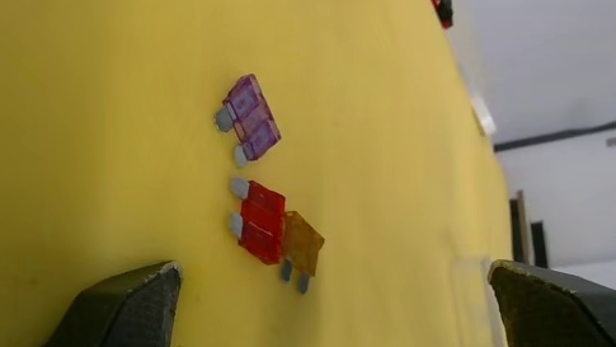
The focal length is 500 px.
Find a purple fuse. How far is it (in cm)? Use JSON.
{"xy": [243, 112], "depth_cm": 12.3}
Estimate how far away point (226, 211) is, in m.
0.119
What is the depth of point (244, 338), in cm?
11.7
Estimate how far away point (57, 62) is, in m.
0.083
